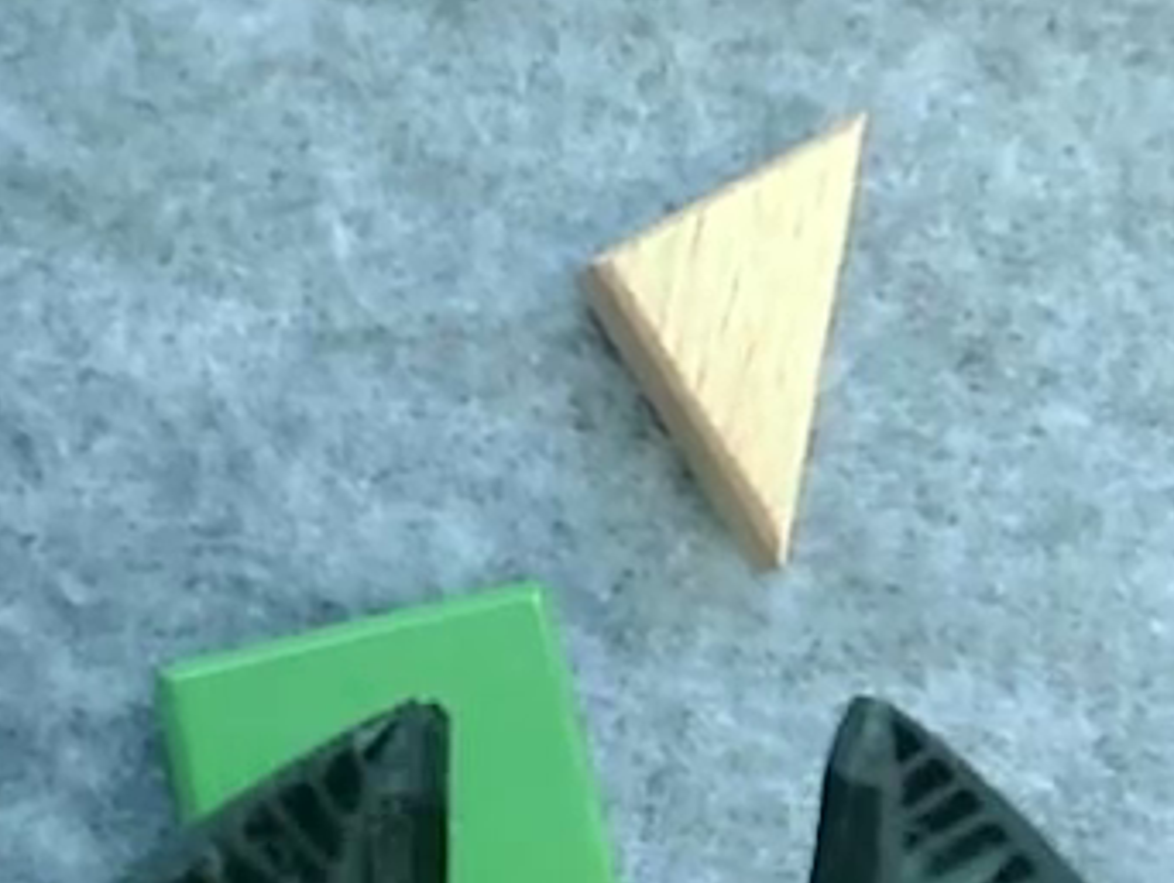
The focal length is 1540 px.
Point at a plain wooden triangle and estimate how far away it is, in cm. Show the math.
Location: (739, 317)
Edges: (592, 298), (828, 343)
Size in the image = √((828 - 592)² + (343 - 298)²) = 240 px
True size ≈ 2.3 cm
Distance from the camera = focal length · true size / size in the image = 1540 · 2.3 / 240 = 14.8 cm
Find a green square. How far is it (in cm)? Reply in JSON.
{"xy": [520, 819], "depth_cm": 13.7}
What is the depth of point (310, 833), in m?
0.111
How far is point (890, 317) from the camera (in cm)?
16.4
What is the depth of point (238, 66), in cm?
15.4
